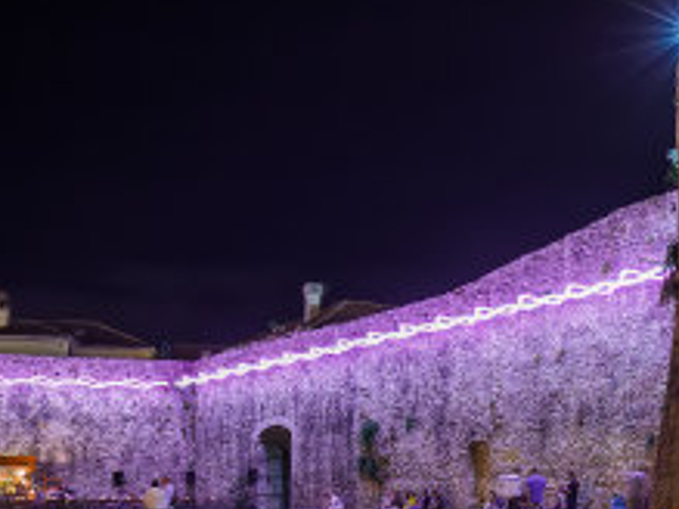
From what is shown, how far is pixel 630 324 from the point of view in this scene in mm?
17549

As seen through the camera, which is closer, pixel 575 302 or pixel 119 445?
pixel 575 302

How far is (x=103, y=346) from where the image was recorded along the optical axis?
158 ft

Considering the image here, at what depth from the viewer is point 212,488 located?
102 feet

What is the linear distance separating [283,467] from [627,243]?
49.0ft

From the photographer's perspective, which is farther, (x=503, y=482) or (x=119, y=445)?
(x=119, y=445)

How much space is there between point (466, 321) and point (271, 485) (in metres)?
10.2

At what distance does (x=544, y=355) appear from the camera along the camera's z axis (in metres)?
19.6

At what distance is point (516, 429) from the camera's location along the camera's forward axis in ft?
66.0

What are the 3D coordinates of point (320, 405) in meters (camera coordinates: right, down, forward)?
(-0.38, 3.77, 26.66)

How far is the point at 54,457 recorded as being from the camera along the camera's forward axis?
1228 inches

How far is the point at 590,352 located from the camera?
18387mm

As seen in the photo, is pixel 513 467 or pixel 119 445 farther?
pixel 119 445

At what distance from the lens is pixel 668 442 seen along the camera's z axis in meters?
14.6

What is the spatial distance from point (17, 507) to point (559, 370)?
1274 cm

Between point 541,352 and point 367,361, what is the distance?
631 cm

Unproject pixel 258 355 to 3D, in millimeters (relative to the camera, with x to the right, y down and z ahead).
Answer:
(-2018, 2725, 28979)

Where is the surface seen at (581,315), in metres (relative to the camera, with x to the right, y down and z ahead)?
(4.39, 1.10, 18.73)

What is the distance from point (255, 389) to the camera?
29538 millimetres

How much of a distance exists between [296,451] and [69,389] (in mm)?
7743

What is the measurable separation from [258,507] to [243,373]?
369cm
